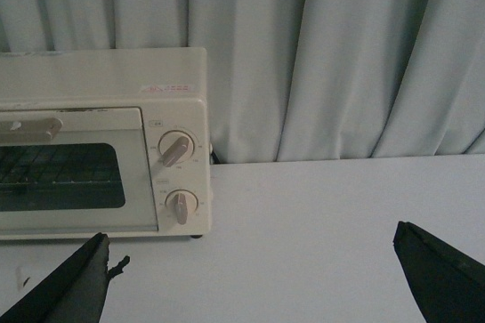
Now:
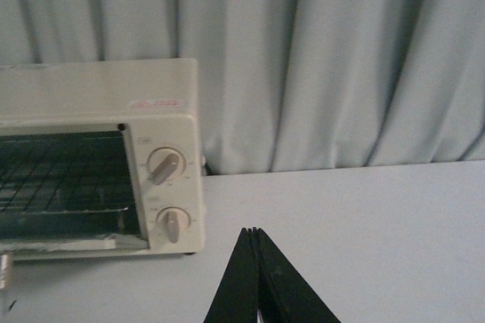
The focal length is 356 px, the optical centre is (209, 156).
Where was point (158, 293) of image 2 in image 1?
[166, 273]
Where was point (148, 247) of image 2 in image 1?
[156, 229]
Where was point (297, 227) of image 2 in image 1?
[302, 214]
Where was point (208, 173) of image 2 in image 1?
[215, 161]
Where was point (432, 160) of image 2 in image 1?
[436, 153]
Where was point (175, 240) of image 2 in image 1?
[183, 222]
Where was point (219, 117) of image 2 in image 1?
[227, 106]
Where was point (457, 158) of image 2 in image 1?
[462, 151]
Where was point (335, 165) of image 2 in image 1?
[341, 156]
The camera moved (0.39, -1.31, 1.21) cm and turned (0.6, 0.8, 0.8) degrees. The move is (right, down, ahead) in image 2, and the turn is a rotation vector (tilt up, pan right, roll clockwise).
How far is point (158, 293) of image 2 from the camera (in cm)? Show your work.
In image 1: (166, 273)
Lens distortion: small
With the camera's turn undone = (166, 273) rotated by (-0.6, -0.8, -0.8) degrees = (162, 278)
Parallax in y = 278 - 293 = -15 px
Pixels from centre = 278 - 156 = 122 px
Depth = (focal length * move down - pixels from centre * move ahead) / parallax = (356 * (-1.31) - 122 * 1.21) / (-15) = (-466.36 - 147.62) / (-15) = -613.98 / (-15) = 40.9 cm
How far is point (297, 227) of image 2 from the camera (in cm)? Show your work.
In image 1: (302, 214)
Lens distortion: small
With the camera's turn undone = (302, 214) rotated by (-0.6, -0.8, -0.8) degrees = (298, 216)
Parallax in y = 216 - 227 = -11 px
Pixels from centre = 216 - 156 = 60 px
Depth = (focal length * move down - pixels from centre * move ahead) / parallax = (356 * (-1.31) - 60 * 1.21) / (-11) = (-466.36 - 72.6) / (-11) = -538.96 / (-11) = 49.0 cm
